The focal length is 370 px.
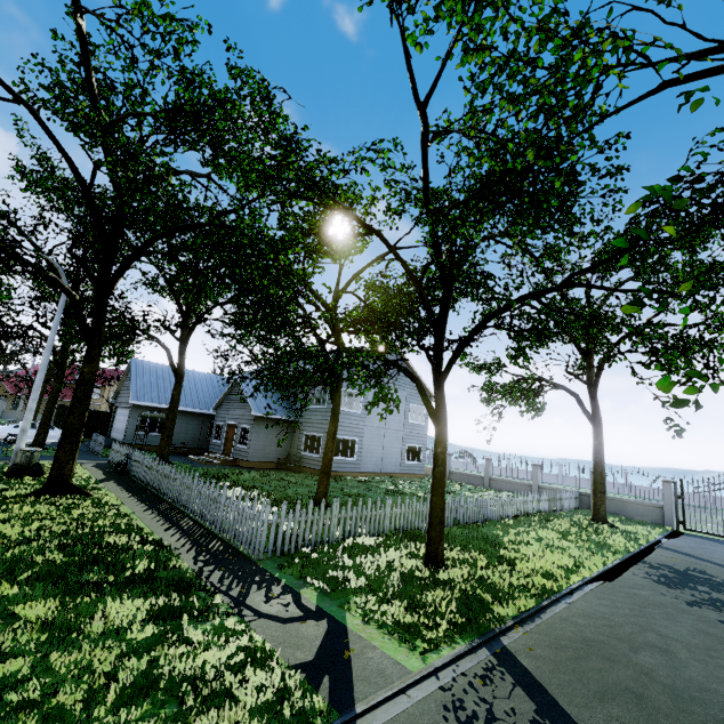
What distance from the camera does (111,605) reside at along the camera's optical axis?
17.0ft

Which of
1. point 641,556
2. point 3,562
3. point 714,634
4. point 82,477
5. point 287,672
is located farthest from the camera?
point 82,477

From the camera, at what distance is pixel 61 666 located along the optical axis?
12.9 ft

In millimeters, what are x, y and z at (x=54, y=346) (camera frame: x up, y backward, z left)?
(932, -22562, 19060)

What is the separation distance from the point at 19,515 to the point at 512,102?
13.1 metres

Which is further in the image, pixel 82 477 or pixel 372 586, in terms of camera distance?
pixel 82 477

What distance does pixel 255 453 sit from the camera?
22816 mm

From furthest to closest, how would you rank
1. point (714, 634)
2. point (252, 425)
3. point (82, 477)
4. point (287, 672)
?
point (252, 425) > point (82, 477) > point (714, 634) > point (287, 672)

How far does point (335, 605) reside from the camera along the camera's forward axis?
609 cm

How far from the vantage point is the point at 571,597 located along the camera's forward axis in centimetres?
786

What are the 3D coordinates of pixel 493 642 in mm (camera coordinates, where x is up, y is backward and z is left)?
(-4303, -5604, -2020)

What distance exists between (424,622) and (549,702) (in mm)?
1984

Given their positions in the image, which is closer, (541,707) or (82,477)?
(541,707)

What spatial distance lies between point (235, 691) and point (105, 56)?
17651 millimetres

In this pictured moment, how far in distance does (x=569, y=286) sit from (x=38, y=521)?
12422 mm

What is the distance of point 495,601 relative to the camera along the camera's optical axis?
7059 mm

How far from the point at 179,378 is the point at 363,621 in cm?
1812

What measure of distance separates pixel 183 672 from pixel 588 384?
2040 cm

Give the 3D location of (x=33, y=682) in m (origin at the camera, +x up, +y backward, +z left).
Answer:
(-3.19, -3.62, 3.27)

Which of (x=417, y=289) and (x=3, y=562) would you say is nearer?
(x=3, y=562)

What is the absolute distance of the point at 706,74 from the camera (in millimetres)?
4812

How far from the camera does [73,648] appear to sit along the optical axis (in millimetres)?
4255

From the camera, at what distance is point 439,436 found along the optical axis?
29.2 ft
